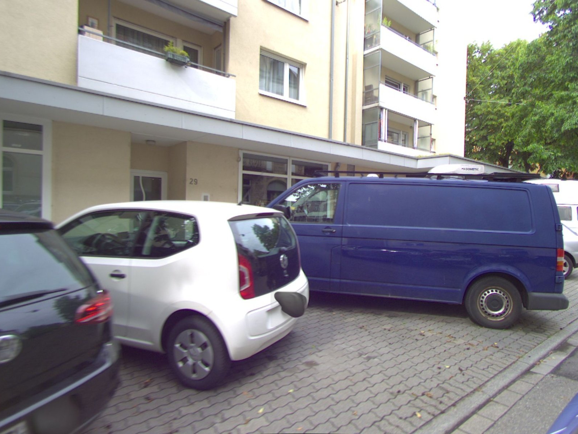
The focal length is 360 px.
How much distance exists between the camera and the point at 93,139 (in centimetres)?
821

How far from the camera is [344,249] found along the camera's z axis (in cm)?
498

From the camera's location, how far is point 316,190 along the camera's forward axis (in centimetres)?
669

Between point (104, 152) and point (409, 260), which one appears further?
point (104, 152)

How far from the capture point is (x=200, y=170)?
9.84 meters

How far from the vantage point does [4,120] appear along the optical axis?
7.24m

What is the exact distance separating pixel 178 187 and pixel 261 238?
6.82 meters

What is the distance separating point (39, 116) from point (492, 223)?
8440 millimetres

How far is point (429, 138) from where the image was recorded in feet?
68.7

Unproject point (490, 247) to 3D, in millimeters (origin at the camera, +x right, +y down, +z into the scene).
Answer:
(2631, 380, 4571)

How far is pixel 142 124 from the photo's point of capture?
7.91 meters

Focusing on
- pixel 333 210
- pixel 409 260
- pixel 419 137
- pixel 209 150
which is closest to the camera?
pixel 409 260

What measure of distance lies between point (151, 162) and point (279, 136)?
148 inches

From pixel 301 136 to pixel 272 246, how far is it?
6760mm

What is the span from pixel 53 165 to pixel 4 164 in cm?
79

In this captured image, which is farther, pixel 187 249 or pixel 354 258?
pixel 354 258

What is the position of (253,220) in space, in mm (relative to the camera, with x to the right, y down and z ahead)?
(-307, 28, 3133)

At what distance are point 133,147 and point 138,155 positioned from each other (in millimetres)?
243

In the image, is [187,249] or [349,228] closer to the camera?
[187,249]

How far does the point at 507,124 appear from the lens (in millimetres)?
18634

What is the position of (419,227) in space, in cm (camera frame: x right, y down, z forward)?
(177, 14, 479)

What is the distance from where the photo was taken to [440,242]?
4715 mm

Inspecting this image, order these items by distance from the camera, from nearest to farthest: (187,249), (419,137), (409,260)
(187,249), (409,260), (419,137)
